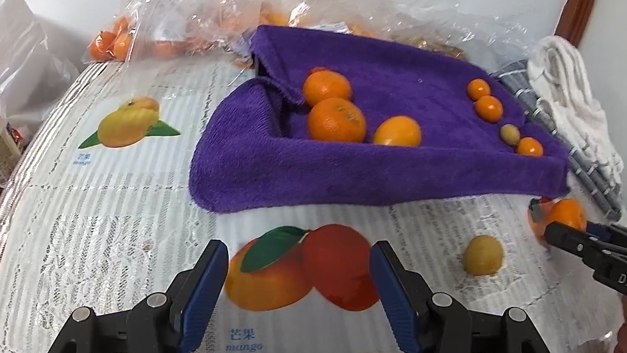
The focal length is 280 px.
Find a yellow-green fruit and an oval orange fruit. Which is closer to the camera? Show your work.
Yellow-green fruit: pixel (484, 251), depth ≈ 13.2 cm
Oval orange fruit: pixel (334, 119), depth ≈ 17.6 cm
Comparison: 13.2 < 17.6
Closer: yellow-green fruit
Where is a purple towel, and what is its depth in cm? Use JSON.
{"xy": [254, 157], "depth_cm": 14.4}
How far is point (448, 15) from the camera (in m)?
0.326
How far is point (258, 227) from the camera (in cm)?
15.1
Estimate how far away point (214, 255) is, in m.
0.101
